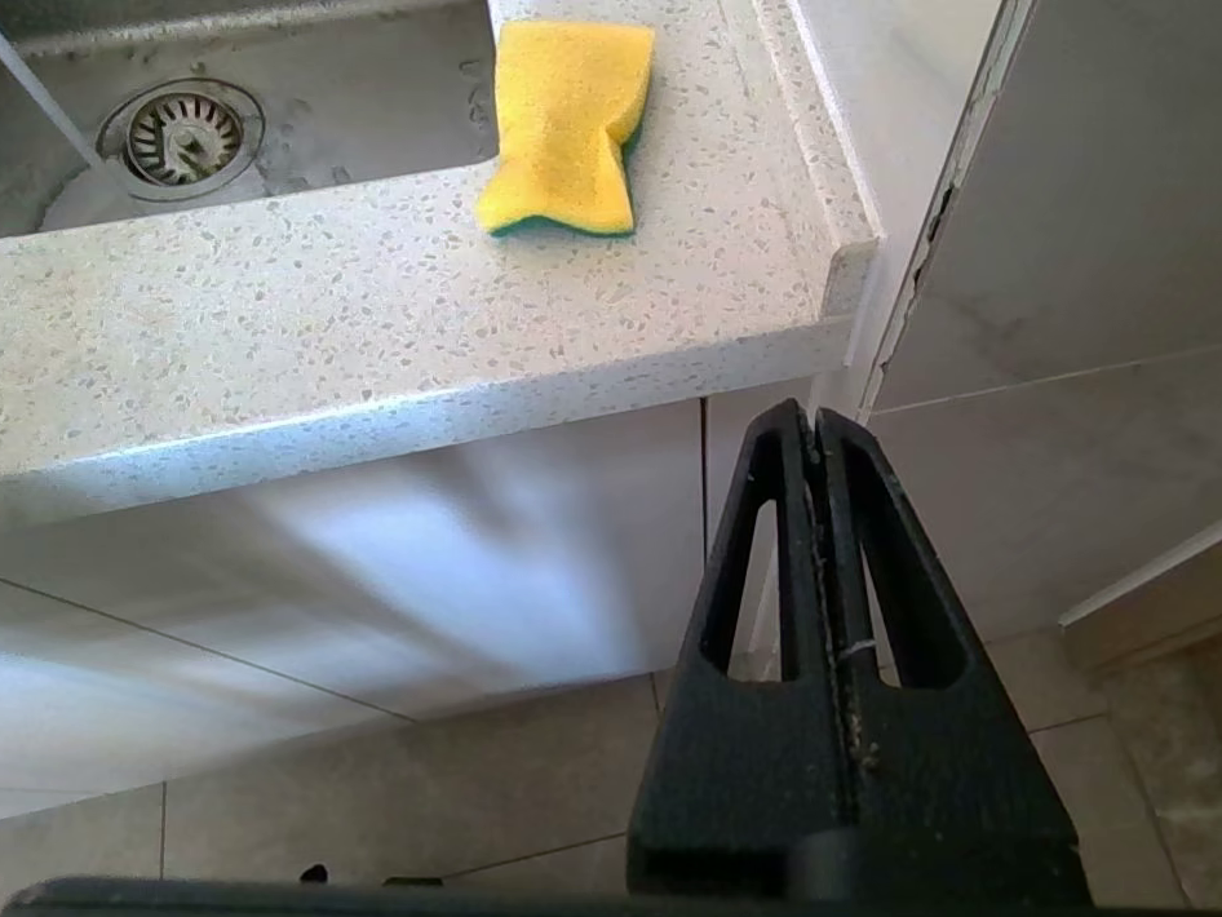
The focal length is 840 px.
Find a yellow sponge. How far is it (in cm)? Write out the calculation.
Pixel: (575, 66)
Edges: (498, 121), (631, 136)
Size in pixels = sqrt((631 - 498)^2 + (136 - 121)^2) = 134 px
True size ≈ 5.3 cm
Depth = focal length * true size / size in pixels = 840 * 5.3 / 134 = 33.2 cm
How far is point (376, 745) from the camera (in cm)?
109.7
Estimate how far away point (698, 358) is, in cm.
31.8
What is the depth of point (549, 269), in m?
0.321
